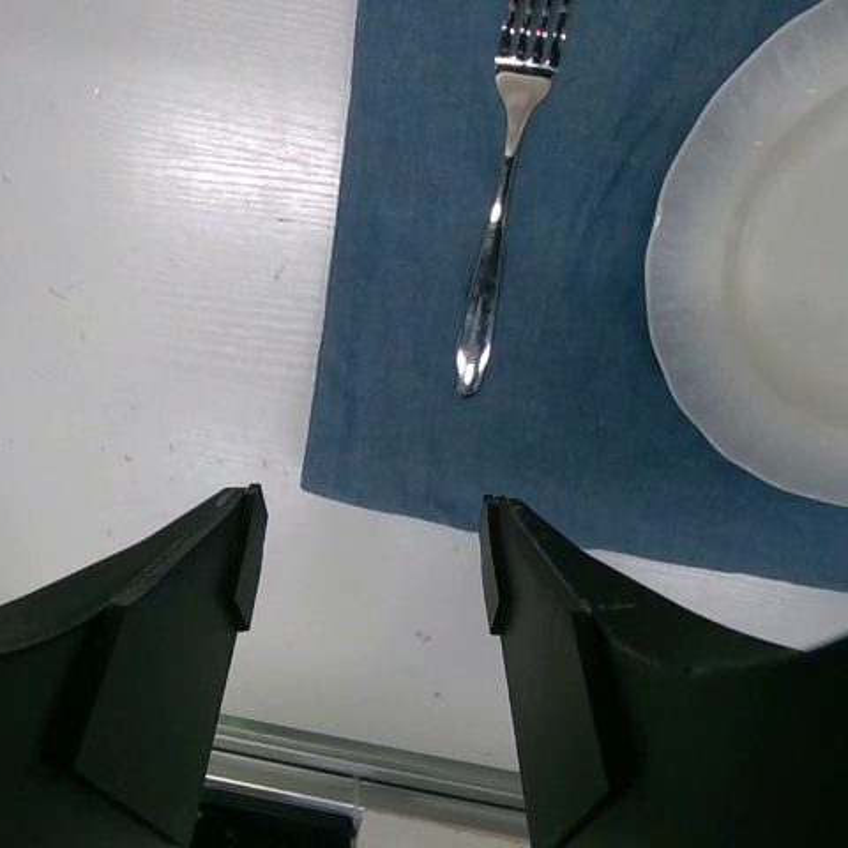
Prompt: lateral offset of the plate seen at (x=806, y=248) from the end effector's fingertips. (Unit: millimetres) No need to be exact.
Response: 181 right

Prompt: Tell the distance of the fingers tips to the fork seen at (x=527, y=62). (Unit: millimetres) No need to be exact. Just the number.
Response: 229

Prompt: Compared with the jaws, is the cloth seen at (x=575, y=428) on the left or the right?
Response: right

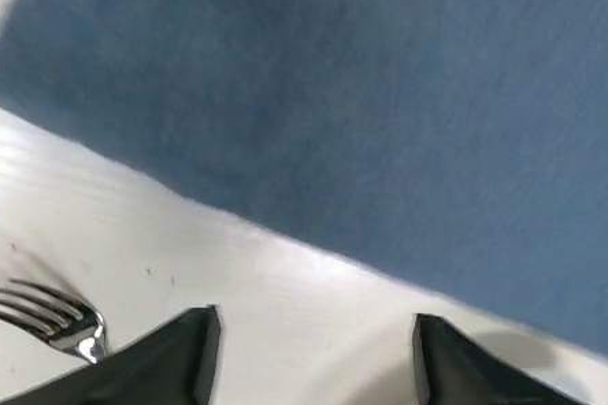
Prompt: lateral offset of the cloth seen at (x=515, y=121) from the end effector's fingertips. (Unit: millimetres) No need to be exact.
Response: 90 right

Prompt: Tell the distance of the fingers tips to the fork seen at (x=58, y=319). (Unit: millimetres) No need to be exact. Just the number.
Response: 137

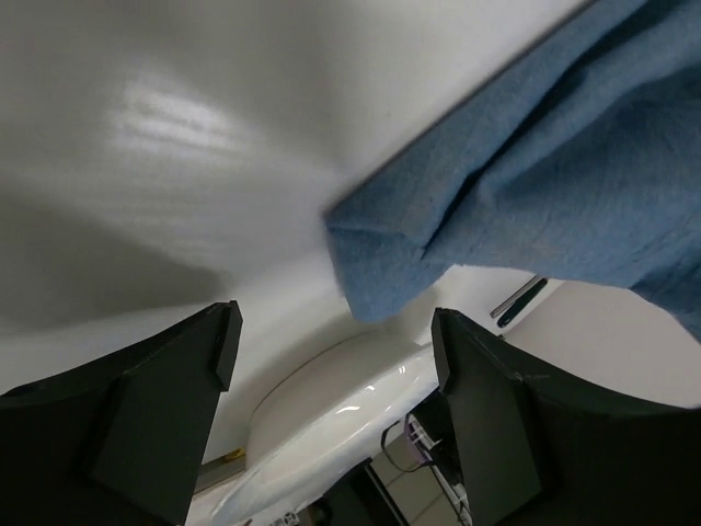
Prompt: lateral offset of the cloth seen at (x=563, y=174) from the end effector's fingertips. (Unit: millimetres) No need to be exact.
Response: 85 right

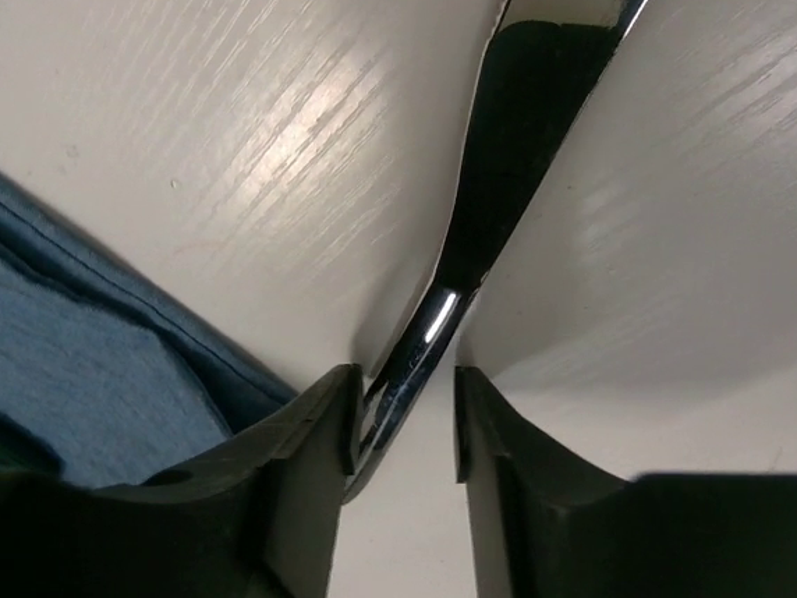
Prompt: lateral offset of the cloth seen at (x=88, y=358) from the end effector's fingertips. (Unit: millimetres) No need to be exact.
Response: 92 left

